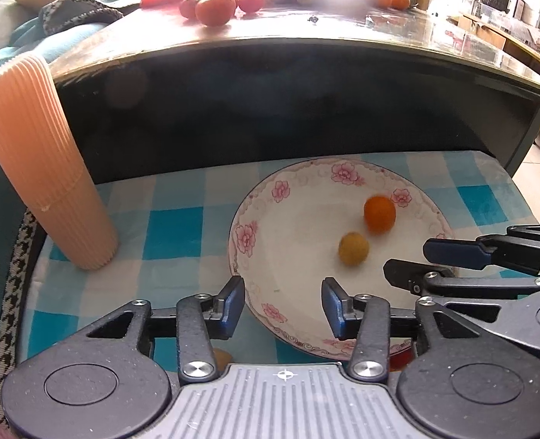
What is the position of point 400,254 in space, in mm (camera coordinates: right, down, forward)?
(112, 30, 231)

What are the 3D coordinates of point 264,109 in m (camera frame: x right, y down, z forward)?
(-0.006, -0.101, 0.253)

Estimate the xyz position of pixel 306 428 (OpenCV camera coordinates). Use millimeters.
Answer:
(6, 39, 44)

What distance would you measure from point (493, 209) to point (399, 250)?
157 mm

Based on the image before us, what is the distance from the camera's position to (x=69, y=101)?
0.207 m

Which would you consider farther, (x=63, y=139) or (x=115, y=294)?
(x=115, y=294)

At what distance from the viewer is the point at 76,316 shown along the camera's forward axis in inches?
7.96

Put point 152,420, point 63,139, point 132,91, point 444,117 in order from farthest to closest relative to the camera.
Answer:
point 444,117 → point 132,91 → point 63,139 → point 152,420

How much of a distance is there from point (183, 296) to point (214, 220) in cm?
7.9

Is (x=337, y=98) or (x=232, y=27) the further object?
(x=337, y=98)

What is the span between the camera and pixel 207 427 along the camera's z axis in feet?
0.143

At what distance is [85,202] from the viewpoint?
0.621 feet

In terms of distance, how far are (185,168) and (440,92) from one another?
0.287 m

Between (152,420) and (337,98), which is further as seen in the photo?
(337,98)

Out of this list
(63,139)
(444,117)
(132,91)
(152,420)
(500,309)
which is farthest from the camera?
(444,117)

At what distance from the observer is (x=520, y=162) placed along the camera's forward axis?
330mm

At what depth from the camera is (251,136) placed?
0.279m

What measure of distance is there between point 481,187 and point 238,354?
327mm

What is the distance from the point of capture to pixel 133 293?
22.2 centimetres

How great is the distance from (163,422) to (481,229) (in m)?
0.324

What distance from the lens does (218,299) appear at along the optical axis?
112mm

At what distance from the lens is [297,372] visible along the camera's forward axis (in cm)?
6.1

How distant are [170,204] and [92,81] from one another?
14.5 centimetres
